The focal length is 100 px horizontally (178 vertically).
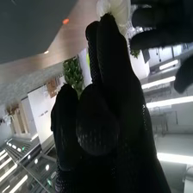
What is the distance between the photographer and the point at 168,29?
189 millimetres
